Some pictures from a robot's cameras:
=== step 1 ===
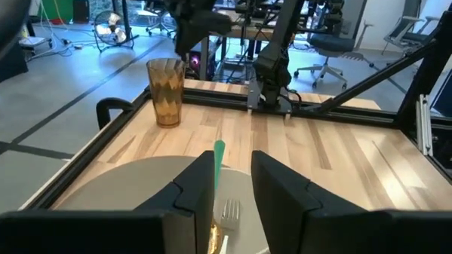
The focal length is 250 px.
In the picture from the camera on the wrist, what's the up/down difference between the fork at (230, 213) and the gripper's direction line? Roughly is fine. 220 millimetres down
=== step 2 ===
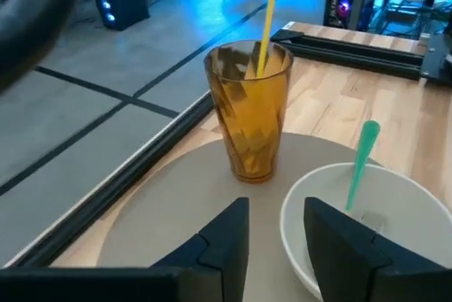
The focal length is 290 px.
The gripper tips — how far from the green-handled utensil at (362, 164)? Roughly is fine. 215 millimetres
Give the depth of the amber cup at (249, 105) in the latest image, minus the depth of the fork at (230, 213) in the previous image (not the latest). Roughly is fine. -111 millimetres
